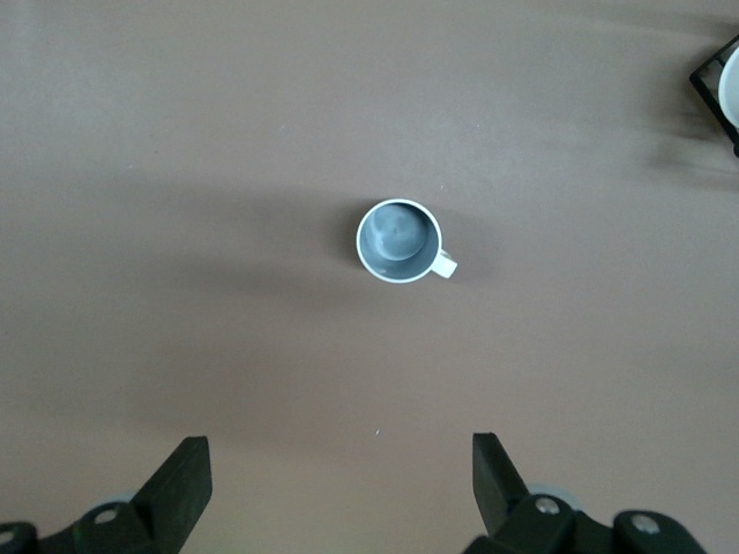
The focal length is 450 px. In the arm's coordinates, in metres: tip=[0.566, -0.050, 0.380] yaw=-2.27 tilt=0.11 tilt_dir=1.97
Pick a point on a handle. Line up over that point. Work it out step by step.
Handle: at (442, 266)
Spot straight below the gripper: (374, 271)
Gap right in the image ≈ 0.073 m
Gap up in the image ≈ 0.003 m
Image right, in the arm's axes = (cos(yaw), sin(yaw)) = (cos(-2.27), sin(-2.27)) = (-0.644, -0.765)
Image up, in the arm's axes = (-sin(yaw), cos(yaw)) = (0.765, -0.644)
Move = gap right × image right + gap up × image up = 0.073 × (-0.644, -0.765) + 0.003 × (0.765, -0.644) = (-0.045, -0.058) m
Goal = tip + move = (0.566, -0.050) + (-0.045, -0.058) = (0.521, -0.108) m
Distance to move = √((-0.045)² + (-0.058)²) = 0.073 m
Lined up to begin with (within 0.02 m)? 0.073 ≥ 0.02, so no
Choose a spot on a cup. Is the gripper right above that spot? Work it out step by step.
Cup: at (398, 233)
Spot straight below the gripper: (374, 271)
Gap right in the image ≈ 0.027 m
Gap up in the image ≈ 0.035 m
Image right, in the arm's axes = (cos(yaw), sin(yaw)) = (cos(-2.27), sin(-2.27)) = (-0.644, -0.765)
Image up, in the arm's axes = (-sin(yaw), cos(yaw)) = (0.765, -0.644)
Move = gap right × image right + gap up × image up = 0.027 × (-0.644, -0.765) + 0.035 × (0.765, -0.644) = (0.009, -0.043) m
Goal = tip + move = (0.566, -0.050) + (0.009, -0.043) = (0.575, -0.093) m
Distance to move = √(0.009² + (-0.043)²) = 0.044 m
Lined up (within 0.02 m)? 0.044 ≥ 0.02, so no
